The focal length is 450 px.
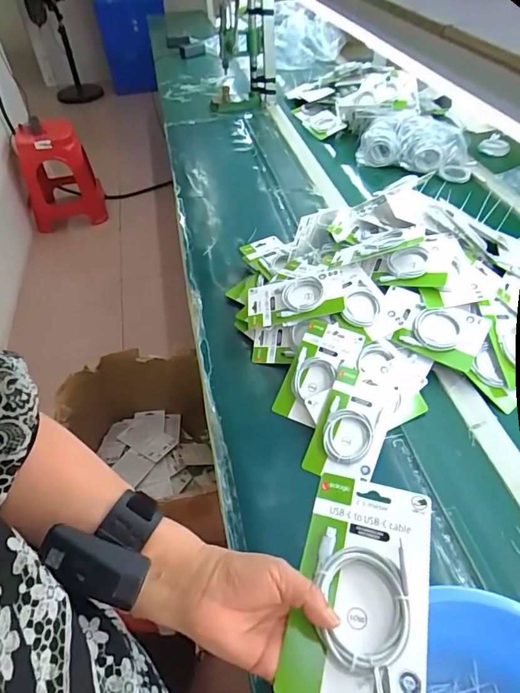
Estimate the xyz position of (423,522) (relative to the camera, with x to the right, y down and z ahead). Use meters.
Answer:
(0.145, 0.156, 0.399)

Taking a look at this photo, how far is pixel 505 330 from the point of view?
0.801 m

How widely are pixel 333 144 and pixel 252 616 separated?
1718mm

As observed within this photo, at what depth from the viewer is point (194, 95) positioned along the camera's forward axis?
2074mm

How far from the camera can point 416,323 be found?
0.801m

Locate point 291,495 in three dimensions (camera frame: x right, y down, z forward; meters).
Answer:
(0.046, 0.220, 0.662)

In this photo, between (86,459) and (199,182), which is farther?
(199,182)

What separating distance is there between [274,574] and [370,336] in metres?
0.533

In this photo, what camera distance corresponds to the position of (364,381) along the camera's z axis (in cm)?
74.3

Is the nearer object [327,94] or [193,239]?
[193,239]

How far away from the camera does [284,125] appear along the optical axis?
171.5cm

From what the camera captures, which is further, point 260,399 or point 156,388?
point 156,388

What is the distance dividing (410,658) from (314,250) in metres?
0.868

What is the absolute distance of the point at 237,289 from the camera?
3.259ft

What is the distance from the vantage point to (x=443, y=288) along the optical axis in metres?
0.795

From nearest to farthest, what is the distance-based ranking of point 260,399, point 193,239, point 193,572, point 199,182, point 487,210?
point 193,572 < point 260,399 < point 487,210 < point 193,239 < point 199,182

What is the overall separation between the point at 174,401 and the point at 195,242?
0.592 metres

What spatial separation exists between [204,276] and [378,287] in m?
0.394

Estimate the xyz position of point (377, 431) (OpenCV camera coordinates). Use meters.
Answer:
(0.179, 0.129, 0.684)

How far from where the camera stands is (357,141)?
5.352ft

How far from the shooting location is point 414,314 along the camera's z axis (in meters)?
0.808

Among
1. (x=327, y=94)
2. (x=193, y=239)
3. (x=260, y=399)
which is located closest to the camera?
(x=260, y=399)

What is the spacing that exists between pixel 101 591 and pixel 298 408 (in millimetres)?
501
